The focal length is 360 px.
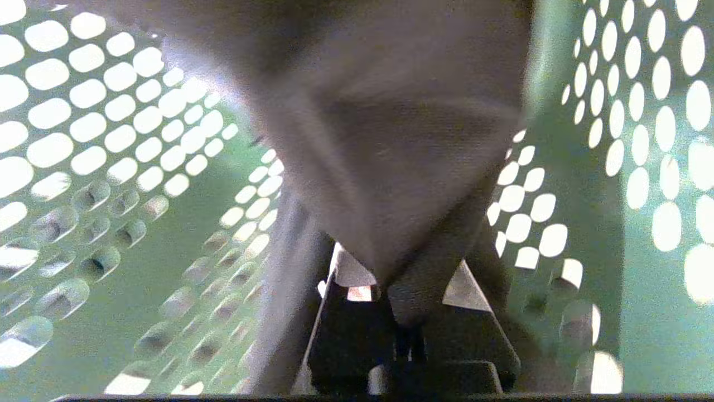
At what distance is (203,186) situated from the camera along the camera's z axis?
1.125ft

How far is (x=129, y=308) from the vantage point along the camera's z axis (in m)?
0.27
